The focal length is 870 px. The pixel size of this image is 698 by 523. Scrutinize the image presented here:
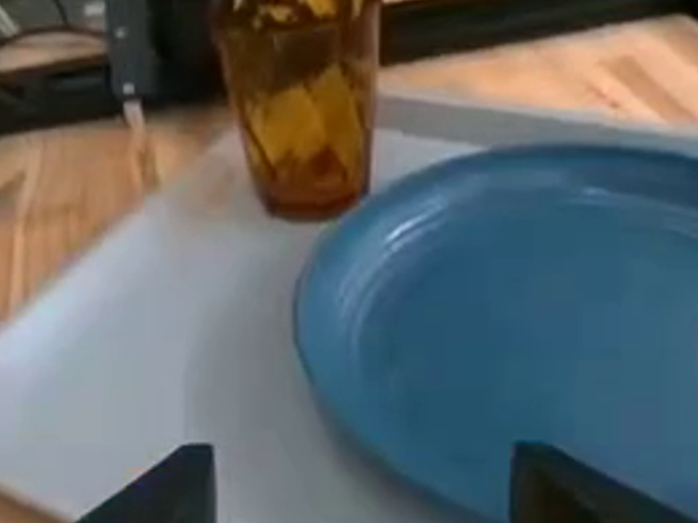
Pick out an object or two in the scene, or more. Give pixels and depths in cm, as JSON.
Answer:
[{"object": "plate", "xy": [626, 328], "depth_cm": 38.8}]

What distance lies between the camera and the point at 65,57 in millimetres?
663

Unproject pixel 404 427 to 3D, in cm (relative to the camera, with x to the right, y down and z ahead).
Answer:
(2.1, 6.6, 34.3)

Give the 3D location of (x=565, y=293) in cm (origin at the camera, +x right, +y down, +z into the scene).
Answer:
(9.9, 1.6, 40.7)

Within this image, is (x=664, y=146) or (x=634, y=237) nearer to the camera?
(x=634, y=237)

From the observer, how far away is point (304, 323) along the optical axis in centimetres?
36.2

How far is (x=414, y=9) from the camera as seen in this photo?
26.99 inches

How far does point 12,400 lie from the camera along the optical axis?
14.74 inches

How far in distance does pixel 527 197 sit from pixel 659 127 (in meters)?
0.100

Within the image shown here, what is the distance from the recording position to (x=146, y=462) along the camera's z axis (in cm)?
34.7

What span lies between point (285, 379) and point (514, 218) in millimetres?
146

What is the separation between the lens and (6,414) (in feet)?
1.209

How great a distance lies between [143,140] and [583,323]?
318 millimetres

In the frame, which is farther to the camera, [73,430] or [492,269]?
[492,269]

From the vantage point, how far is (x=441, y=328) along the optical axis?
391 millimetres

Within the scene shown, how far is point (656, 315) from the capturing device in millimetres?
394

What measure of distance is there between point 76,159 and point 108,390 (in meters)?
0.226
